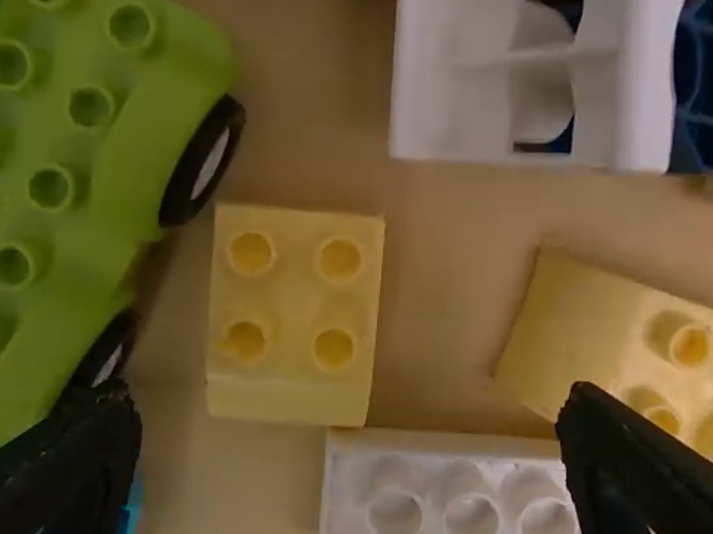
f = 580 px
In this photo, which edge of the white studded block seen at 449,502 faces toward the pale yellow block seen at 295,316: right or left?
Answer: Left
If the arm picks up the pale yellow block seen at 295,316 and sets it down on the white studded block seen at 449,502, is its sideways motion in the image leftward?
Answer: No
